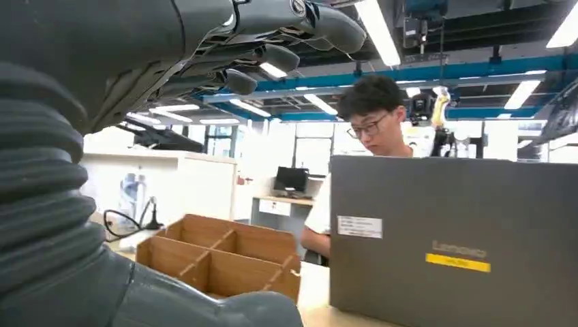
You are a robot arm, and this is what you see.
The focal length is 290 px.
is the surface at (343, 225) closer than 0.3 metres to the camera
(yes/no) No
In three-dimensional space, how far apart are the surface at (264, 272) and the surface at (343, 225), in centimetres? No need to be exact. About 16 centimetres
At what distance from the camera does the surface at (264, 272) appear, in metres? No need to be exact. About 0.33 metres
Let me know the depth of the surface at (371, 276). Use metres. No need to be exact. About 0.43 metres
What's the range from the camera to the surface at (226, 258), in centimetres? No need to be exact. About 35 centimetres
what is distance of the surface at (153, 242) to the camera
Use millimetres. About 401 millimetres
